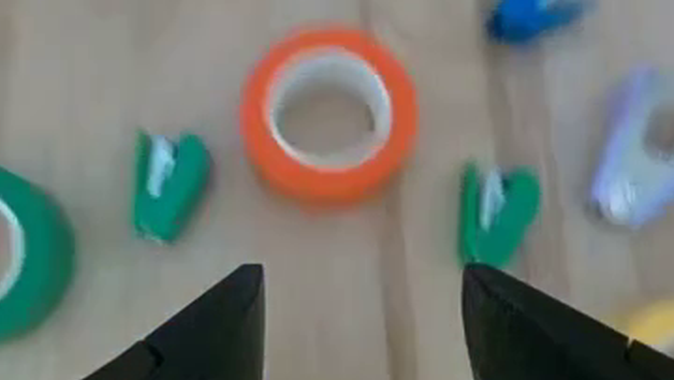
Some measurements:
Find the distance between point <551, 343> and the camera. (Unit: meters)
0.077 meters.
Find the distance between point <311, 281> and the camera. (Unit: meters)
0.218 meters.
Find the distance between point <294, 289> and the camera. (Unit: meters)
0.217 meters.
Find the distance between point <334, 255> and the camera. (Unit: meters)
0.221 meters.
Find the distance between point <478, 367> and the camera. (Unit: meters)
0.099 meters.
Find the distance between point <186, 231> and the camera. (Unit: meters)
0.219 meters.
